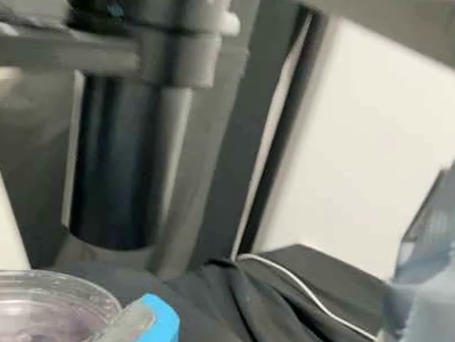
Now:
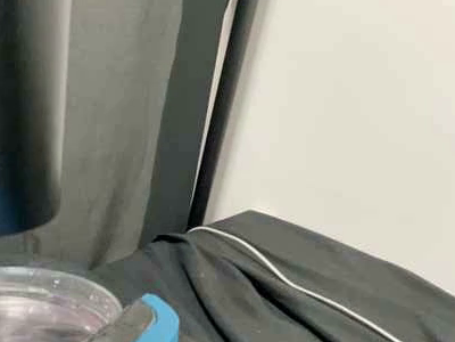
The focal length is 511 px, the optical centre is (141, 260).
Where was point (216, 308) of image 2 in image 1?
[258, 329]
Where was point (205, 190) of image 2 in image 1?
[256, 223]
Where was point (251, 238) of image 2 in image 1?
[297, 270]
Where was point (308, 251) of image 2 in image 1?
[350, 286]
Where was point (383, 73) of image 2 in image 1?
[432, 127]
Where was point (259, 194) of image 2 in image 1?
[308, 229]
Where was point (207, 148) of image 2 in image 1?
[261, 184]
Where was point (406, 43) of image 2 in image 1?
[454, 101]
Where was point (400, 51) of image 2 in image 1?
[449, 108]
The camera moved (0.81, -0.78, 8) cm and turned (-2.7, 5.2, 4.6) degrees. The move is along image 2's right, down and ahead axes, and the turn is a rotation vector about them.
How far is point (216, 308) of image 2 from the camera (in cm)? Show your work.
Match in image 1: (258, 329)
Lens distortion: small
Without the rotation = (258, 329) rotated by (2.7, -5.2, -4.6) degrees = (214, 296)
Parallax in y = 296 − 308 = -12 px
Pixels from centre = 296 − 260 = 36 px
Depth = (focal length × move down − pixels from centre × move ahead) ÷ parallax = (511 × (-0.78) − 36 × 8) ÷ (-12) = (-398.58 − 288) ÷ (-12) = -686.58 ÷ (-12) = 57.2 cm
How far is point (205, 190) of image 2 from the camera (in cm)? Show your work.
Match in image 1: (256, 223)
Lens distortion: small
Without the rotation = (256, 223) rotated by (2.7, -5.2, -4.6) degrees = (204, 192)
Parallax in y = 192 − 190 = 2 px, too small to triangulate
Depth by eye ≈ 94.8 cm
